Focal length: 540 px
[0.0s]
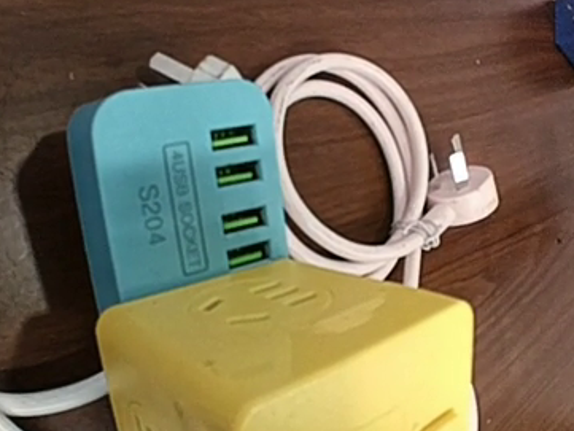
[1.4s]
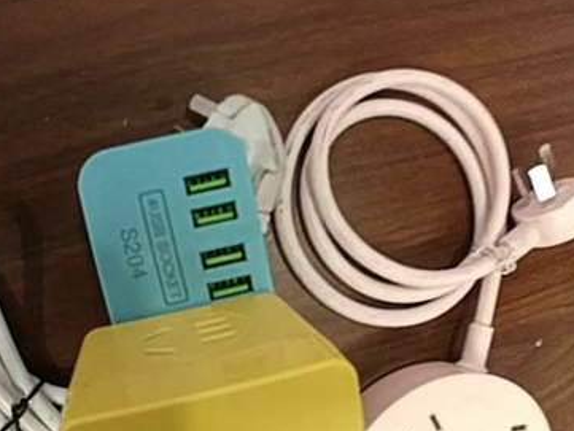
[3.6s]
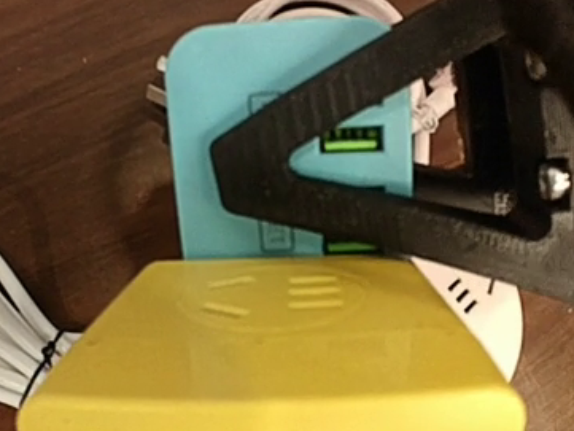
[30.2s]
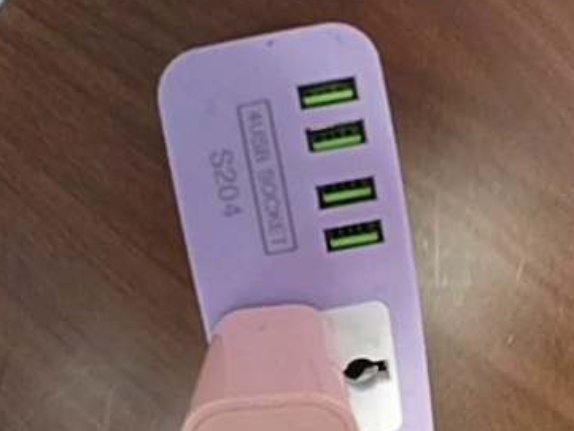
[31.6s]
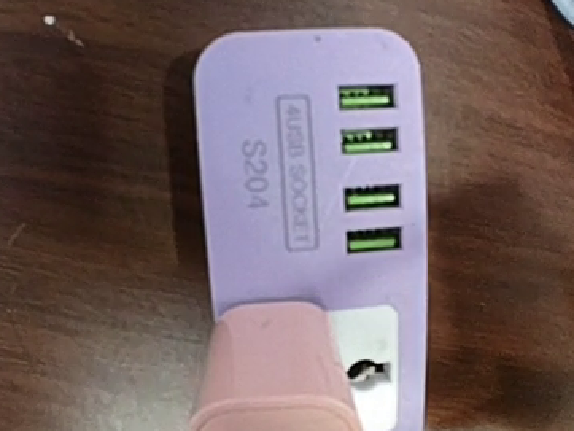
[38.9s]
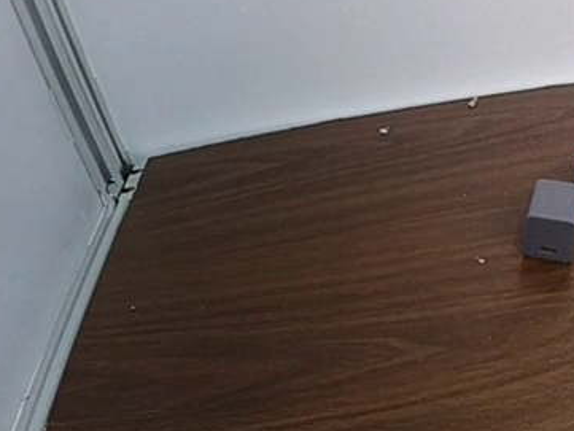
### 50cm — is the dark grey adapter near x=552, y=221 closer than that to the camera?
Yes

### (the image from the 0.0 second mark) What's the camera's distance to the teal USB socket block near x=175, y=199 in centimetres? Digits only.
12.8

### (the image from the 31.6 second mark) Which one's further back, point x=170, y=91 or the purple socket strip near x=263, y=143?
point x=170, y=91

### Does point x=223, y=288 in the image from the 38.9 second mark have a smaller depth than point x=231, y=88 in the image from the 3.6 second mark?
No

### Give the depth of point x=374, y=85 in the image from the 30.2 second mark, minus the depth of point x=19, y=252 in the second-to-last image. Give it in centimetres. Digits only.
-2.2

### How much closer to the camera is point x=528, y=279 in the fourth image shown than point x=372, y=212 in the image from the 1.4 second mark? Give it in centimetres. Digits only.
7.3

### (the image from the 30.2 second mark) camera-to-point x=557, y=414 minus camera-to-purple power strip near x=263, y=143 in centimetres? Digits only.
4.1

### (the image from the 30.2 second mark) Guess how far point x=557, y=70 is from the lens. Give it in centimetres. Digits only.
13.9

